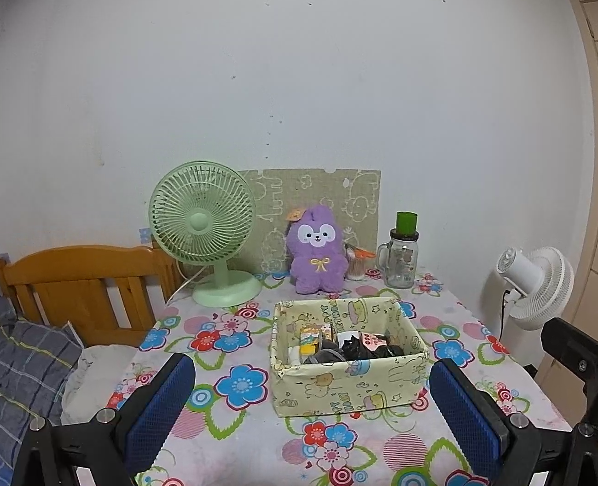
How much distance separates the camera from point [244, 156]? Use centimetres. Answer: That's 71.5 centimetres.
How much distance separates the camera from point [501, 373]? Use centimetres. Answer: That's 36.0 centimetres.
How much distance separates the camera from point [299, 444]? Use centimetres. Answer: That's 28.8 centimetres.
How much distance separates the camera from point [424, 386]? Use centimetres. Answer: That's 36.6 centimetres.
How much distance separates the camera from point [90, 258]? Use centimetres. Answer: That's 72.3 centimetres.
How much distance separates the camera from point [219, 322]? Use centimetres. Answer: That's 56.4 centimetres.
